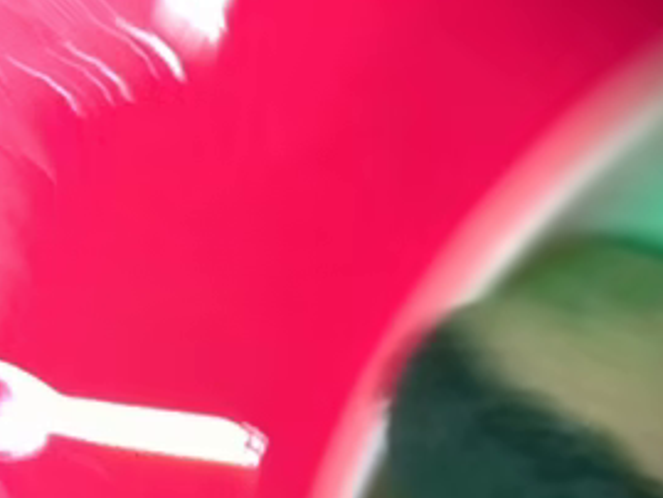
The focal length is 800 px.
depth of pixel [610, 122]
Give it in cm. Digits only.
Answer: 7.5
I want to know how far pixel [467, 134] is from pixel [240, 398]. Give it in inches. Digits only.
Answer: 1.7
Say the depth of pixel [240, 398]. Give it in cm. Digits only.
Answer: 9.9
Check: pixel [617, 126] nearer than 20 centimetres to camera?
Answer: Yes
